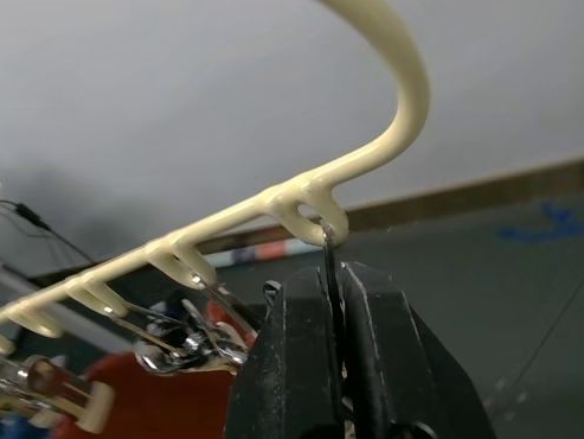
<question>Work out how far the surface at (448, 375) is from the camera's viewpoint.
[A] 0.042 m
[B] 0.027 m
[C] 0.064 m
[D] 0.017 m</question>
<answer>[C] 0.064 m</answer>
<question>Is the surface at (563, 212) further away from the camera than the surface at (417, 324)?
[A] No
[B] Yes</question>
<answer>[B] Yes</answer>
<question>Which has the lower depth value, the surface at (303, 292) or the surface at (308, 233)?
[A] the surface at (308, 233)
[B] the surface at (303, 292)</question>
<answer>[B] the surface at (303, 292)</answer>
